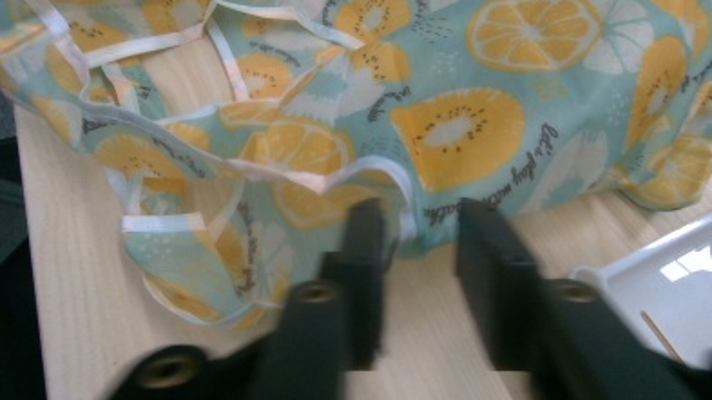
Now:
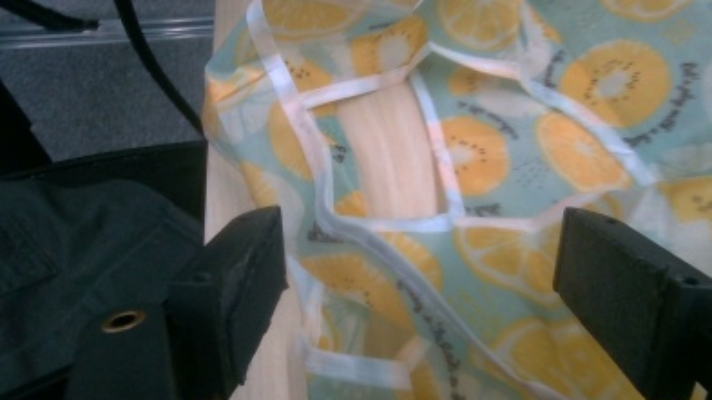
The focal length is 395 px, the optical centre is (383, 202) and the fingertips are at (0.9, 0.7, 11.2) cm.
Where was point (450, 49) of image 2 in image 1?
[236, 3]
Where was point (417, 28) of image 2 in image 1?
out of view
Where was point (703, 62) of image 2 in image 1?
out of view
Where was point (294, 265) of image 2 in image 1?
[100, 168]
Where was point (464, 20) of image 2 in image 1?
out of view
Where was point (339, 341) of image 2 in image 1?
[152, 214]
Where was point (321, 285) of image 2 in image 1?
[121, 175]
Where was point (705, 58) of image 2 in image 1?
out of view
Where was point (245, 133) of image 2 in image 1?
[28, 72]
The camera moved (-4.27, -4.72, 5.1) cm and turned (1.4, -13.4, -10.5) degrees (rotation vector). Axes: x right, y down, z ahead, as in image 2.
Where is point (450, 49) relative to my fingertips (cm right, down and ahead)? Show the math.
Same point in image 1: (236, 3)
Lens distortion: small
Corrected for the turn = (236, 3) rotated by (-1.4, 13.4, 10.5) degrees = (370, 10)
Disparity in x = 370 - 450 = -80 px
Pixels from centre = 370 - 383 = -13 px
Depth = (focal length * move right - pixels from centre * move ahead) / disparity = (395 * (-4.27) - (-13) * 5.1) / (-80) = (-1686.65 - (-66.3)) / (-80) = -1620.35 / (-80) = 20.3 cm
Right of the camera = (x - centre x) * depth / focal length = (450 - 383) * 20.3 / 395 = 3.4 cm
Down from the camera = (y - centre y) * depth / focal length = (49 - 202) * 20.3 / 395 = -7.9 cm
From the fingertips = (right, down, depth) - fingertips = (3.4, -7.9, 20.3) - (0.9, 0.7, 11.2) = (2.5, -8.6, 9.1) cm
Is that point where the fingertips would close? no
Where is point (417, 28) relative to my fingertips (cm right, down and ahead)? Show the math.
Same point in image 1: out of view, so can't triangulate
Estimated depth ≈ 19.5 cm
Right of the camera = (x - centre x) * depth / focal length = (417 - 383) * 19.5 / 395 = 1.7 cm
Down from the camera = (y - centre y) * depth / focal length = (28 - 202) * 19.5 / 395 = -8.6 cm
From the fingertips = (right, down, depth) - fingertips = (1.7, -8.6, 19.5) - (0.9, 0.7, 11.2) = (0.8, -9.3, 8.3) cm
Is that point where the fingertips would close? no
